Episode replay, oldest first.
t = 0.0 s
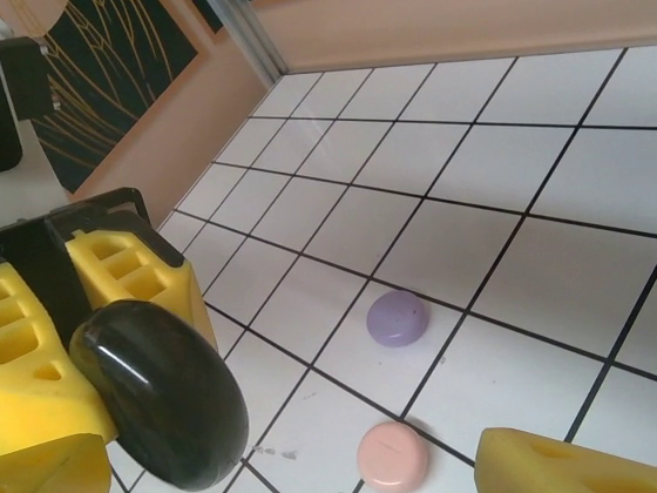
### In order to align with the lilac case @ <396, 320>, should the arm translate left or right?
right

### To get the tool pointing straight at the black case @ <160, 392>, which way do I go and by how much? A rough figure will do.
26 millimetres to the left; 12 millimetres up

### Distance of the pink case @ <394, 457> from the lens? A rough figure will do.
around 314 millimetres

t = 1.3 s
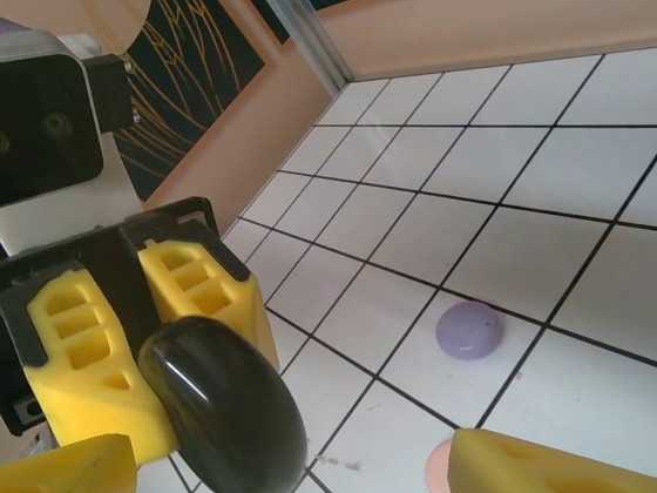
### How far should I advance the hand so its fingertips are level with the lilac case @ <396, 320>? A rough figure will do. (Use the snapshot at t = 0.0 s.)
around 254 millimetres

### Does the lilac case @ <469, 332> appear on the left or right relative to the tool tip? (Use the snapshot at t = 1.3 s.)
right

